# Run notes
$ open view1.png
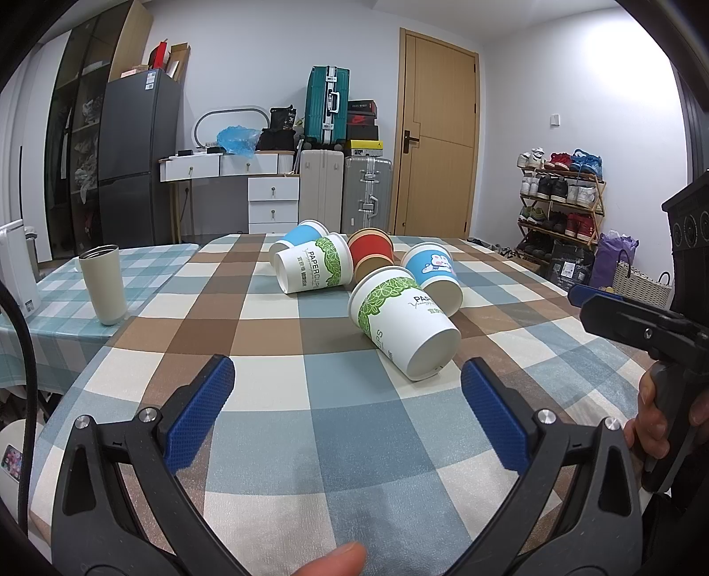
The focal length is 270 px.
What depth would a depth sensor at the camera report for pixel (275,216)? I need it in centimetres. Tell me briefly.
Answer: Somewhere near 188.3 cm.
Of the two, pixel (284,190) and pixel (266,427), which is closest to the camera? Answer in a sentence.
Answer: Pixel (266,427) is nearer.
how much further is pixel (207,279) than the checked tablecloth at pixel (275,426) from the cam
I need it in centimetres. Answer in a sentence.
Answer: I'd say 22.9 cm.
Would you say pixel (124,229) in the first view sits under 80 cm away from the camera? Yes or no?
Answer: no
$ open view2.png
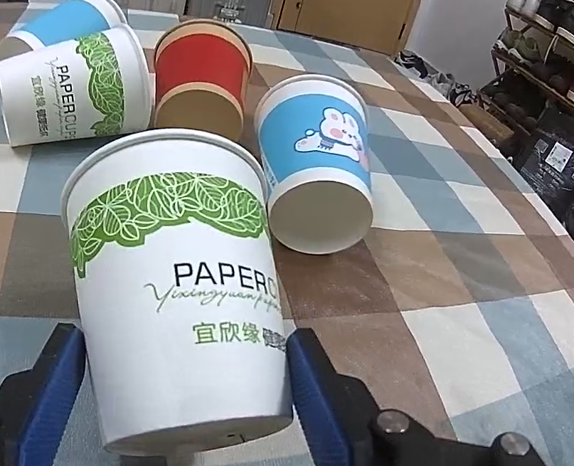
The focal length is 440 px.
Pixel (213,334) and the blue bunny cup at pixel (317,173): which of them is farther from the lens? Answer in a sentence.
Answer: It would be the blue bunny cup at pixel (317,173).
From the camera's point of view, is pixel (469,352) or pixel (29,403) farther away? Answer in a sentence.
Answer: Pixel (469,352) is farther.
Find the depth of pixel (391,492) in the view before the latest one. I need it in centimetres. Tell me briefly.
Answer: 12.2 cm or so.
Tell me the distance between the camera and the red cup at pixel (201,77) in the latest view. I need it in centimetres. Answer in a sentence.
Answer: It's roughly 26.5 cm from the lens.
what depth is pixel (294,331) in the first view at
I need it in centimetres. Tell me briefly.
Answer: 28.6 cm.
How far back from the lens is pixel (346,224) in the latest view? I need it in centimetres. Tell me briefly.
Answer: Roughly 23.8 cm from the viewpoint.
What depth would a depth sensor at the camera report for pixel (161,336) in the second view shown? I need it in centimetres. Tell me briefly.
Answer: 10.5 cm.
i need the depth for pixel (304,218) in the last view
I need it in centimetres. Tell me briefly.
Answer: Roughly 23.3 cm from the viewpoint.
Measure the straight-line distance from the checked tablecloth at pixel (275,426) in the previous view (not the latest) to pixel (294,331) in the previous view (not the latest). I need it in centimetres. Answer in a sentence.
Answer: My estimate is 12.8 cm.
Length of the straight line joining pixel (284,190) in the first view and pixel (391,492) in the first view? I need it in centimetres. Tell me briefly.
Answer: Roughly 192.0 cm.
